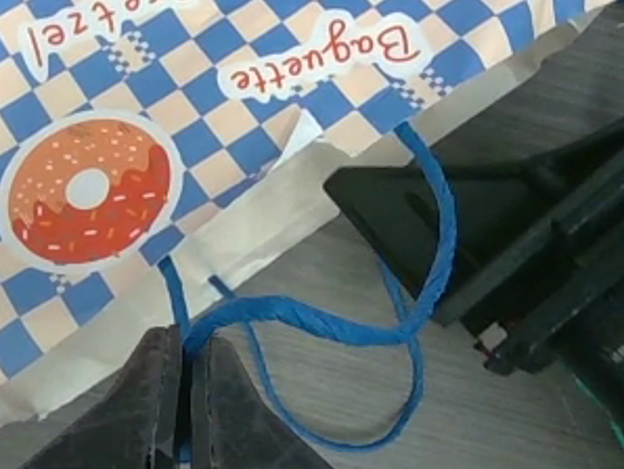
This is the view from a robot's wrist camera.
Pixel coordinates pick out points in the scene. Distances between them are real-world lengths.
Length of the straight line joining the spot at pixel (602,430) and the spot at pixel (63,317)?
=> About 29.2 cm.
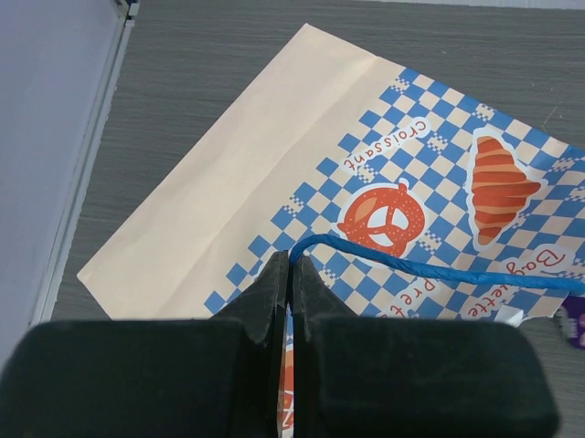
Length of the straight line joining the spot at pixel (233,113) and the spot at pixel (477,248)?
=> About 20.6 cm.
